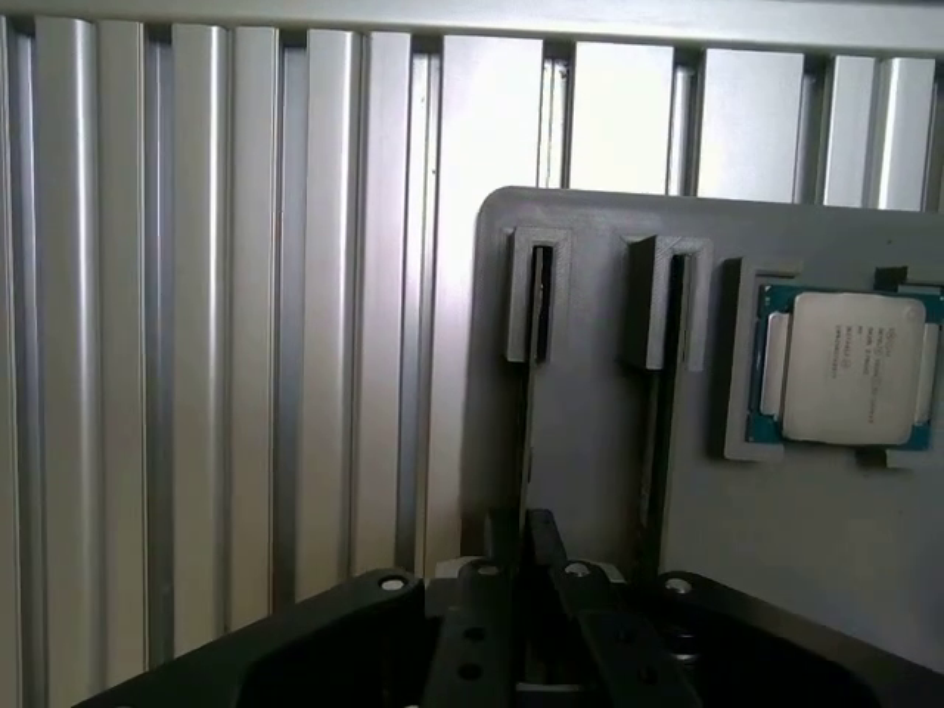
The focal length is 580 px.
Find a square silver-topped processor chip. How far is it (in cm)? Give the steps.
Position in the image: (845, 366)
Endpoints: (849, 444), (862, 294)
Size in the image = sqrt((862 - 849)^2 + (444 - 294)^2) = 151 px
Real size ≈ 4.3 cm
Depth = focal length * real size / size in the image = 580 * 4.3 / 151 = 16.5 cm
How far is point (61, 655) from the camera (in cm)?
18.3
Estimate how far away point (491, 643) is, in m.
0.083
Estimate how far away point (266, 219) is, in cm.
17.7
